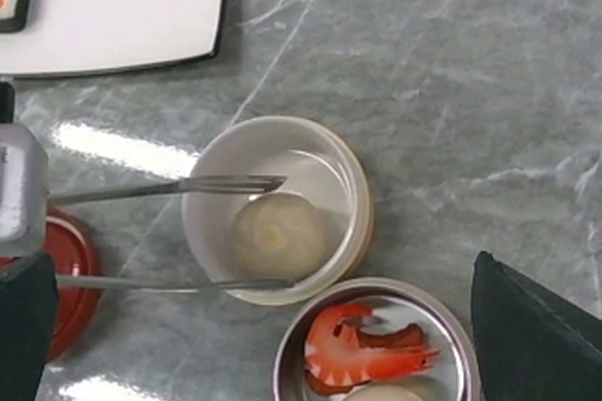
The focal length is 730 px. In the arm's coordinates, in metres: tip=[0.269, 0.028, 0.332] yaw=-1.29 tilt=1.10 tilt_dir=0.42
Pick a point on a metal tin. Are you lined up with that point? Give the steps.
Metal tin: at (449, 388)
Spot straight below the gripper: (414, 313)
Error right in the image ≈ 0.020 m
Error up in the image ≈ -0.044 m
Image right, in the arm's axes = (cos(yaw), sin(yaw)) = (cos(-1.29), sin(-1.29)) = (0.277, -0.961)
Image up, in the arm's axes = (-sin(yaw), cos(yaw)) = (0.961, 0.277)
Move = error right × image right + error up × image up = 0.020 × (0.277, -0.961) + (-0.044) × (0.961, 0.277) = (-0.037, -0.031) m
Target = tip + move = (0.269, 0.028) + (-0.037, -0.031) = (0.232, -0.003) m
Distance to move = √((-0.037)² + (-0.031)²) = 0.048 m
Lined up (within 0.02 m)? 0.048 ≥ 0.02, so no
